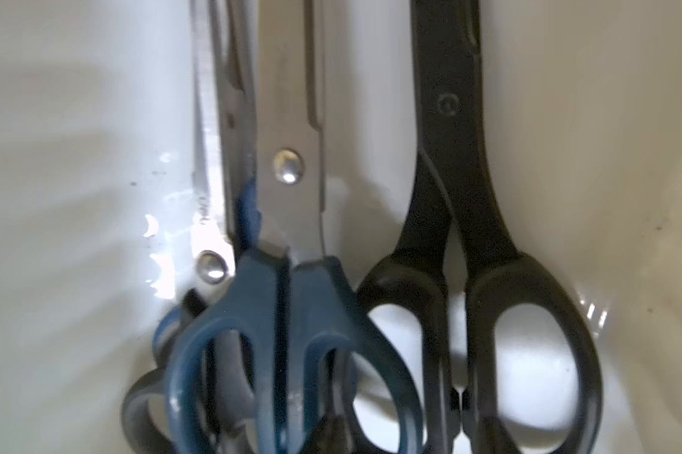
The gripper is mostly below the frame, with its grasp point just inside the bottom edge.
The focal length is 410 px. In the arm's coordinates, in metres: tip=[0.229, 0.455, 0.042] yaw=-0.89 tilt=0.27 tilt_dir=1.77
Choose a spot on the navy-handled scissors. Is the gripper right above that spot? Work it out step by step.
Navy-handled scissors: at (290, 306)
Spot straight below the gripper: (404, 439)
Offset right in the picture ≈ -0.028 m
Offset up in the picture ≈ 0.028 m
Picture right, in the arm's axes = (cos(yaw), sin(yaw)) = (cos(-0.89), sin(-0.89)) = (0.629, -0.777)
Picture up, in the arm's axes = (-sin(yaw), cos(yaw)) = (0.777, 0.629)
Move = offset right * picture right + offset up * picture up = -0.028 * (0.629, -0.777) + 0.028 * (0.777, 0.629) = (0.004, 0.039) m
New position = tip + move = (0.229, 0.455) + (0.004, 0.039) = (0.233, 0.494) m
Length of the move = sqrt(0.004^2 + 0.039^2) = 0.039 m
Lined up (within 0.02 m)? 0.039 >= 0.02, so no
